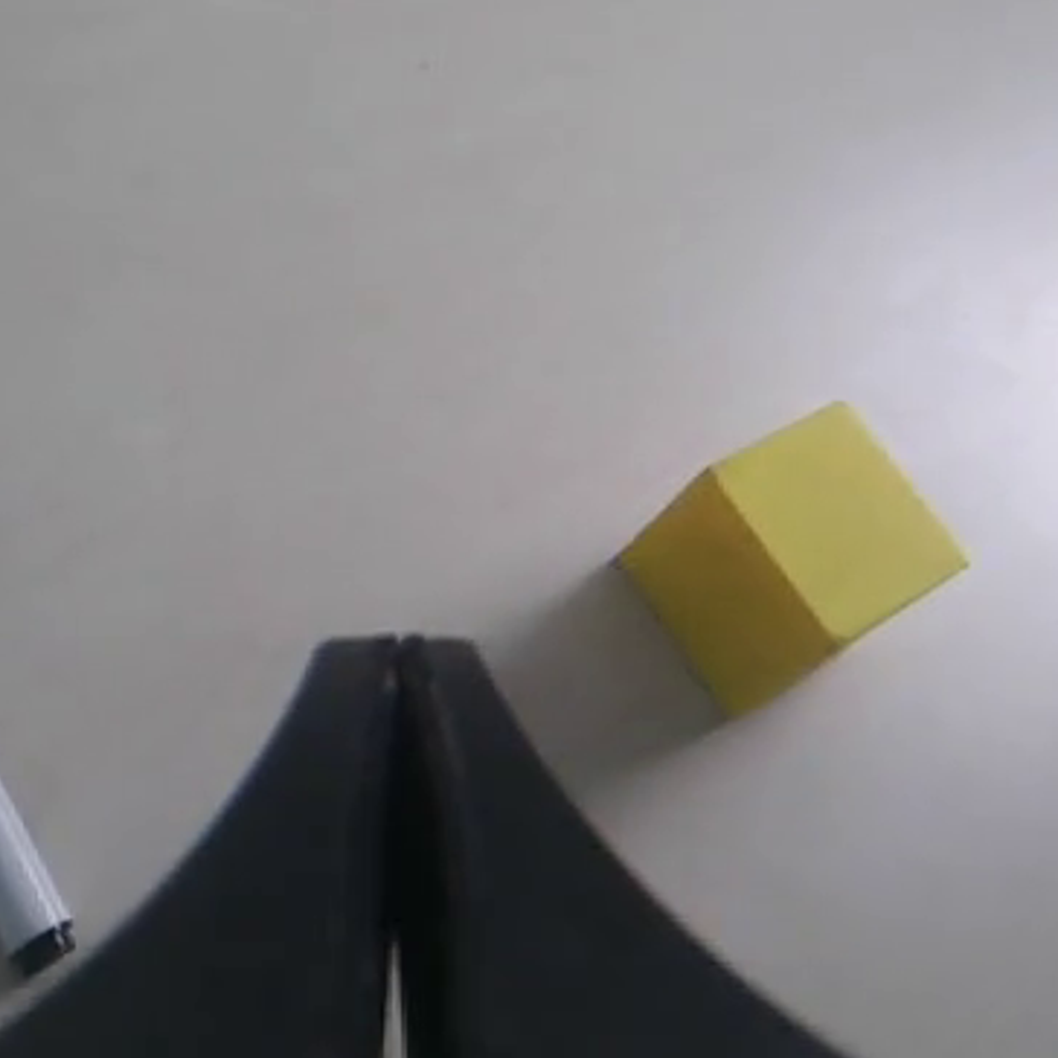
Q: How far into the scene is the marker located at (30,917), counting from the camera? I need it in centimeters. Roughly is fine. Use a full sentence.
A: Along the camera's viewing axis, the marker located at (30,917) is 34 centimeters out.
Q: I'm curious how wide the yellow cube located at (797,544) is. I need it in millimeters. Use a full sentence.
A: Side to side, the width of the yellow cube located at (797,544) is about 57 millimeters.
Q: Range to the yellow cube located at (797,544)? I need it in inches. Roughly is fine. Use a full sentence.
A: From the viewpoint of this photo, the yellow cube located at (797,544) is 15 inches away.
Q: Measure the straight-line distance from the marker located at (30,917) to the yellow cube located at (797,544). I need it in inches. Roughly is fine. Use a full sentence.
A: In the real scene, the marker located at (30,917) and the yellow cube located at (797,544) are separated by 8 inches, point to point.
